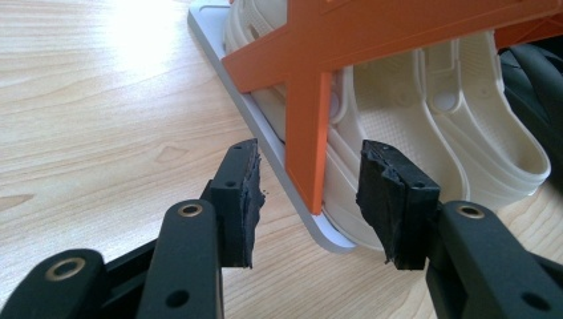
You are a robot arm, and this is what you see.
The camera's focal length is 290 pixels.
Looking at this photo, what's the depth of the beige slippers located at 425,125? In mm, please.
200 millimetres from the camera.
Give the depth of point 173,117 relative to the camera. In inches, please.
8.0 inches, roughly.
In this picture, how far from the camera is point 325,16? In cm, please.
Estimated at 13.6 centimetres.
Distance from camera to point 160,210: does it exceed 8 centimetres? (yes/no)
Yes
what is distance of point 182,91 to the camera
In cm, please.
21.9 centimetres from the camera.
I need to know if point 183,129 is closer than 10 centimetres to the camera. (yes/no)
No
